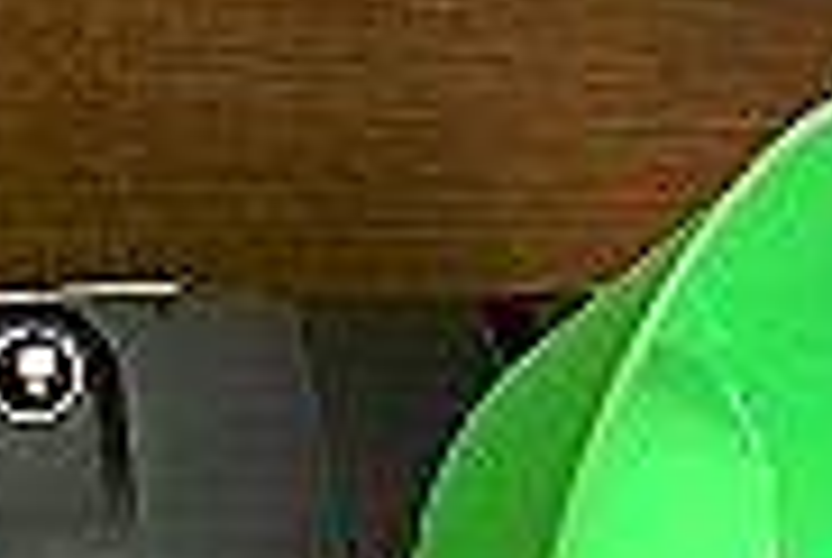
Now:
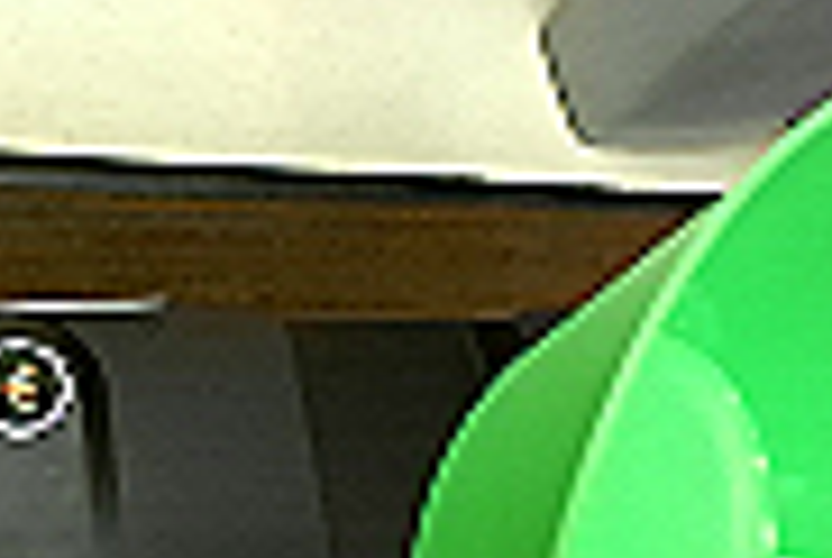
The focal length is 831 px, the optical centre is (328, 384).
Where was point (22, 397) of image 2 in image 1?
[35, 379]
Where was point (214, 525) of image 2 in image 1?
[229, 514]
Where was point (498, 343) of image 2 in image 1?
[510, 332]
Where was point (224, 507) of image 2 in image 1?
[238, 496]
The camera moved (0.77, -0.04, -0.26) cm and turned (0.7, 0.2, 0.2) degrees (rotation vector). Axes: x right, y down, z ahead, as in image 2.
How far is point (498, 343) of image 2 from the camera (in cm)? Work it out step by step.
In image 1: (510, 332)
Lens distortion: small
Without the rotation = (510, 332) rotated by (-0.7, -0.2, -0.2) degrees = (507, 342)
Shift in x = 507 - 498 = 9 px, too small to triangulate
Depth by eye ≈ 69.8 cm
